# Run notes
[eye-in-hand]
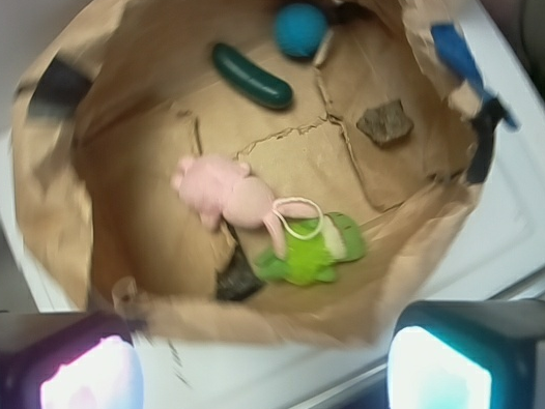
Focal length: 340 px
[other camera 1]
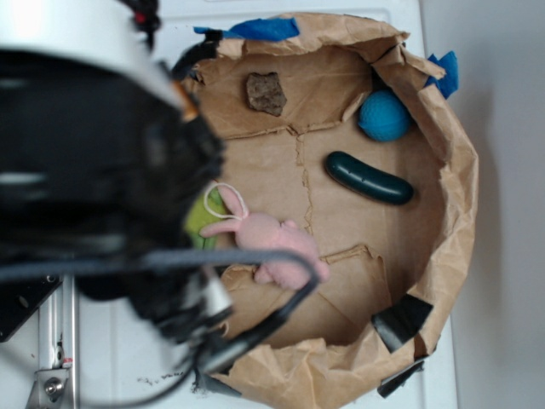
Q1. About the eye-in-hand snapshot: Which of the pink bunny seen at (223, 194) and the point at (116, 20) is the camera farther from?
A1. The pink bunny seen at (223, 194)

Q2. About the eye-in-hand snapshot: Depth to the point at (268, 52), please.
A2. ~28.0 centimetres

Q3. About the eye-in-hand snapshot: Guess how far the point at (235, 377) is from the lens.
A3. ~25.2 centimetres

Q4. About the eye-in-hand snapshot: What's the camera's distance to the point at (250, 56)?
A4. ~27.9 centimetres

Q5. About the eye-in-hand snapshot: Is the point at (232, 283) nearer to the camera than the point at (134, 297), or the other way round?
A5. The point at (134, 297)

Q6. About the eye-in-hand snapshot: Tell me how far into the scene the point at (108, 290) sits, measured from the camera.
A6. ~15.2 centimetres

